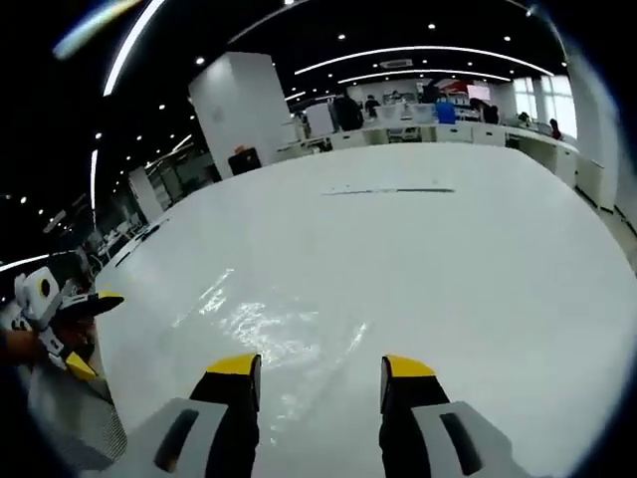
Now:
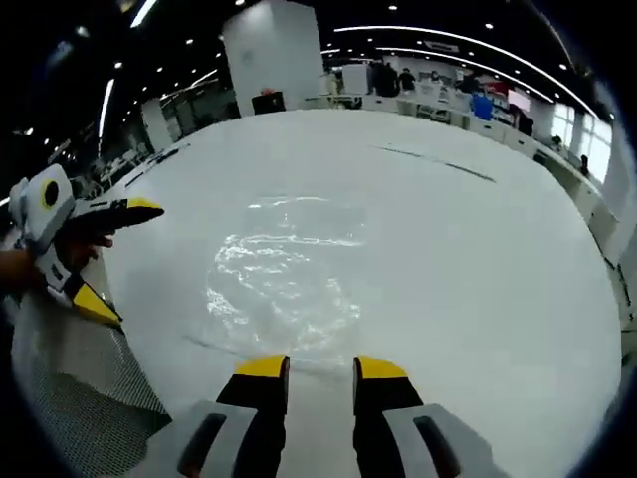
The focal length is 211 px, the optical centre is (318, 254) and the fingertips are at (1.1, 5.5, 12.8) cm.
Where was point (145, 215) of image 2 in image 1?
[113, 303]
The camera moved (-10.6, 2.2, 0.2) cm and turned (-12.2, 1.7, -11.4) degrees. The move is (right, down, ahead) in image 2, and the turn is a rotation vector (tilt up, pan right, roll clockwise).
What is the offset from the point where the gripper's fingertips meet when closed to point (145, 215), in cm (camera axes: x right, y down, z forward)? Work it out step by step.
Match in image 1: (113, 303)
Lens distortion: too large to triangulate
Depth by eye: about 19.1 cm
Right of the camera: about -21.3 cm
Down from the camera: about -4.9 cm
Offset = (right, down, depth) - fingertips = (-21.3, -4.9, 19.1) - (1.1, 5.5, 12.8) = (-22.4, -10.4, 6.3) cm
Between the fingers? no
